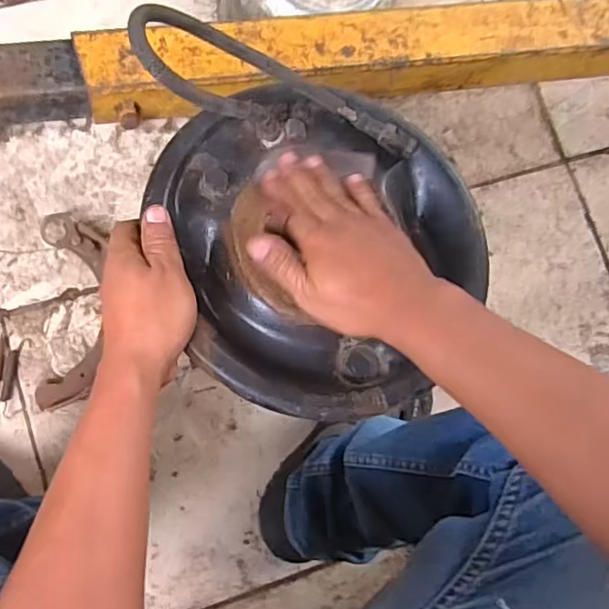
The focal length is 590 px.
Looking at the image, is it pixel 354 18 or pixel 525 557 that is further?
pixel 354 18

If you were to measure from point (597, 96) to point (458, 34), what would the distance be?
351 millimetres

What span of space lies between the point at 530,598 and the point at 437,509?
5.29 inches

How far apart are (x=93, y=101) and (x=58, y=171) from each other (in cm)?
16.1

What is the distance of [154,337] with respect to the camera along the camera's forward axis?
359 mm

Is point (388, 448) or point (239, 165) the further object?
point (388, 448)

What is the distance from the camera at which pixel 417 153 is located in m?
0.509

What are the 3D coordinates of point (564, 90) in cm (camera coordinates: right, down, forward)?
(36.8, -31.2, 91.4)

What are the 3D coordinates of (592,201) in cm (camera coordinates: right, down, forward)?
(39.9, -14.5, 89.5)

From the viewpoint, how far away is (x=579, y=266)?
871 millimetres

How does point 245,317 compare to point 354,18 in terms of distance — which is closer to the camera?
point 245,317

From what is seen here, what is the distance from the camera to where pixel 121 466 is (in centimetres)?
31.8

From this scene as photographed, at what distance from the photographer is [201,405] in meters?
0.704

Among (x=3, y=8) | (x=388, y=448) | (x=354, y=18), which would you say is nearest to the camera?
(x=388, y=448)

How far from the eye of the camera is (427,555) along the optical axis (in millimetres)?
425

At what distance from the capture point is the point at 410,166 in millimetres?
509

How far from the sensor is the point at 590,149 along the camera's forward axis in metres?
0.912

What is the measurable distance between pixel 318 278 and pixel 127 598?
0.744 ft

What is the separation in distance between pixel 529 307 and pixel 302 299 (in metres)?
0.549

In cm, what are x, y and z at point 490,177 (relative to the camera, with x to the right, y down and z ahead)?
(25.3, -17.9, 86.8)

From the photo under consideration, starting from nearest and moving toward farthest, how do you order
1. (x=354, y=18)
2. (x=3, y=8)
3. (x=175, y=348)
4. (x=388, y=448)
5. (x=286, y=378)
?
(x=175, y=348)
(x=286, y=378)
(x=388, y=448)
(x=354, y=18)
(x=3, y=8)

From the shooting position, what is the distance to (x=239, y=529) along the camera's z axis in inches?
27.33

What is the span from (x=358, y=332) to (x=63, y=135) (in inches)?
21.10
